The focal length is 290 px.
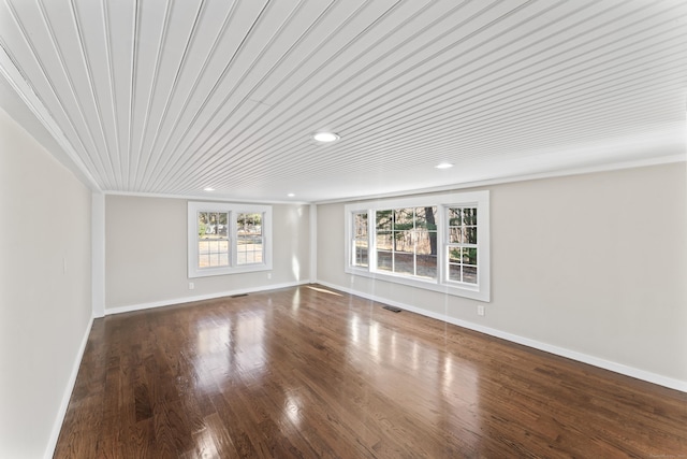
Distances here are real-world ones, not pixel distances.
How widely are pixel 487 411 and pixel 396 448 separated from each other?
0.92m

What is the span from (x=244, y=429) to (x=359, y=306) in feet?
11.5

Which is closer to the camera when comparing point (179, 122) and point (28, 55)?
point (28, 55)

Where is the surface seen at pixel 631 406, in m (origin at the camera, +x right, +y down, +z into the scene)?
(2.47, 1.52, 2.45)

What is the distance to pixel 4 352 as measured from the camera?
132 centimetres

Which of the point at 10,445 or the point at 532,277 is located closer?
the point at 10,445

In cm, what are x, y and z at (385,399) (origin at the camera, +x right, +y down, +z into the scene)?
(38, 152, 256)

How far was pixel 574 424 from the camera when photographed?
2.22m

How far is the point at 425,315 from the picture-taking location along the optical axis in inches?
196

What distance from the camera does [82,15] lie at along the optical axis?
2.70ft

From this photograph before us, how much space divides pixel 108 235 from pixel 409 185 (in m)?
5.21

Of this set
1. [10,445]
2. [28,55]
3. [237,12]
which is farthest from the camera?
[10,445]

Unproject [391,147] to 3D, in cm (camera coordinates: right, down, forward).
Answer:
(39, -67, 235)

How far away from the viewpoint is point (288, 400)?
2.53 metres

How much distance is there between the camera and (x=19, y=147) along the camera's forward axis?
5.10ft

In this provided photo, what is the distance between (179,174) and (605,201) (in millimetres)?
4887

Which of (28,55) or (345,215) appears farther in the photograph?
(345,215)

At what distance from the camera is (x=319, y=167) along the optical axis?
10.00 feet

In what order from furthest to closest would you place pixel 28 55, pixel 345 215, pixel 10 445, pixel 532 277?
pixel 345 215, pixel 532 277, pixel 10 445, pixel 28 55

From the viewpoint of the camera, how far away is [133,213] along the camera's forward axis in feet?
17.1

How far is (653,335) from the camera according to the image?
2.87 m

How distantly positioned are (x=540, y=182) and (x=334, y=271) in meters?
4.69

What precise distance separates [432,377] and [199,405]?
7.19 feet
